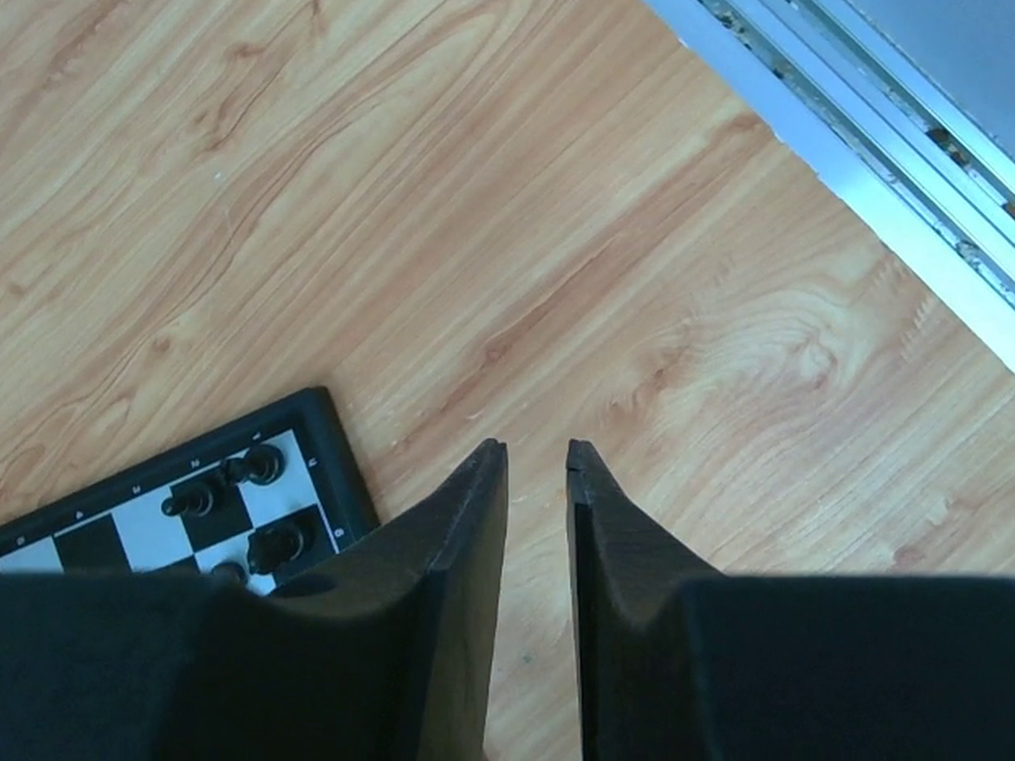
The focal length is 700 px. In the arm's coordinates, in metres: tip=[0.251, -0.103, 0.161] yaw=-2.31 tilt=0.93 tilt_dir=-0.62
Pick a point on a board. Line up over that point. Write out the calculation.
Board: pixel (294, 507)
Where the gripper would land: (607, 430)
Error right in the image ≈ -0.132 m
Error up in the image ≈ -0.032 m
Image right, in the arm's axes = (cos(yaw), sin(yaw)) = (cos(-2.31), sin(-2.31)) = (-0.674, -0.739)
Image up, in the arm's axes = (-sin(yaw), cos(yaw)) = (0.739, -0.674)
Move = error right * image right + error up * image up = -0.132 * (-0.674, -0.739) + (-0.032) * (0.739, -0.674) = (0.065, 0.119) m
Goal = tip + move = (0.251, -0.103) + (0.065, 0.119) = (0.316, 0.016) m
Distance to move = sqrt(0.065^2 + 0.119^2) = 0.136 m
Already lined up (within 0.02 m)? 0.136 >= 0.02, so no
